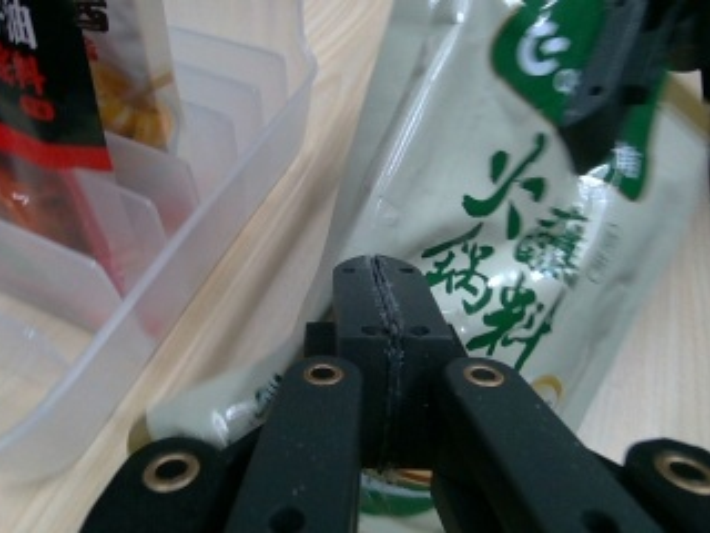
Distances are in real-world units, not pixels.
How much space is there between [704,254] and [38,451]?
11.90 inches

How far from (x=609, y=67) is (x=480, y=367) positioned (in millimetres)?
87

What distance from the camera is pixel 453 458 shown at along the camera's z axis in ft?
0.231

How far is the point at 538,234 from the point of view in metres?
0.133

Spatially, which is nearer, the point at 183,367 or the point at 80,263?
the point at 80,263

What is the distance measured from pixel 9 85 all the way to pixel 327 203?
0.498ft

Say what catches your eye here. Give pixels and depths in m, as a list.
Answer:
- pouch (513, 209): 0.132 m
- bin (27, 367): 0.175 m

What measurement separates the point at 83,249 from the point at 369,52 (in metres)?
0.257

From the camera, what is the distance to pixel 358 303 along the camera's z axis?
0.087 meters

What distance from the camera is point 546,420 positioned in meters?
0.061

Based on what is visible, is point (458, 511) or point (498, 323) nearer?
point (458, 511)

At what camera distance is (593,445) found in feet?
0.615

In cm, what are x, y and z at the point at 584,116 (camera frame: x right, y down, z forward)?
(5.5, -3.6, 11.7)

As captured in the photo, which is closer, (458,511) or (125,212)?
(458,511)

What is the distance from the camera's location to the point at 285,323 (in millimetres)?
207

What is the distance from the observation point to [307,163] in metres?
0.272

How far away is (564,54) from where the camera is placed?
11.9 cm

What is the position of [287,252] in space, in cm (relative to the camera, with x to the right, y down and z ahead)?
(-3.3, -0.7, 23.1)
